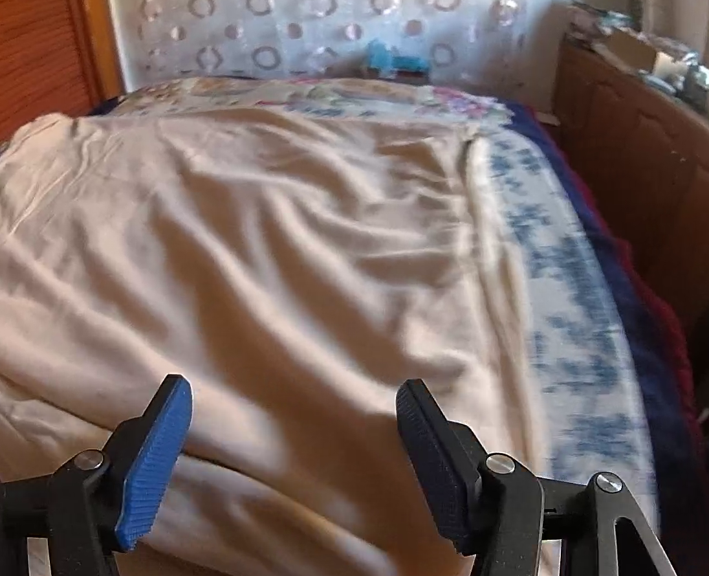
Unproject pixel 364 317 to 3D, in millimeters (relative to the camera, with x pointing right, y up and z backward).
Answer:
(4, -13, -171)

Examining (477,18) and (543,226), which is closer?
(543,226)

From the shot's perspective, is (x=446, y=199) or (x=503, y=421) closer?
(x=503, y=421)

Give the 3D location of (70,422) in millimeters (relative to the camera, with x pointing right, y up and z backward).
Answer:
(-109, -54, -120)

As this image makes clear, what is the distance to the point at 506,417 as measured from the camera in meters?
0.145

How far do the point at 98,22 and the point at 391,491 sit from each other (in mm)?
2481

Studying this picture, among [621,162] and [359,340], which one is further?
[621,162]

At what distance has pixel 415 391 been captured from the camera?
10.5 cm

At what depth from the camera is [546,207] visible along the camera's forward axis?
0.271 m

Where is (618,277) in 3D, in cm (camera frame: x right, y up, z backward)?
(49.9, 1.6, -62.6)

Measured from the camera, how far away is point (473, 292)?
0.186m

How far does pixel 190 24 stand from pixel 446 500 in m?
2.337

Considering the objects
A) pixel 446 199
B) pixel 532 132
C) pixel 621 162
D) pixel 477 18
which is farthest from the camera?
pixel 477 18

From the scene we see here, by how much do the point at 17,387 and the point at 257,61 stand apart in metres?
2.156

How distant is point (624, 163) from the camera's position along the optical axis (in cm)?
125.6

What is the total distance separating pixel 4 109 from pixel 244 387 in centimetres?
117.4

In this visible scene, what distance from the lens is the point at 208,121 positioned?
14.01 inches

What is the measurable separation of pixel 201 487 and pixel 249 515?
1.8 centimetres

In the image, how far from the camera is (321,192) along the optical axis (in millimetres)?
241

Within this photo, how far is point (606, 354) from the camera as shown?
0.179m

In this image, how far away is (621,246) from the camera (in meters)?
0.689

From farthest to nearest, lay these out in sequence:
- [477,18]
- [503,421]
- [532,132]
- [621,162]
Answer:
[477,18] > [621,162] > [532,132] > [503,421]

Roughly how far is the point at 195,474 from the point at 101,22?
8.091 ft
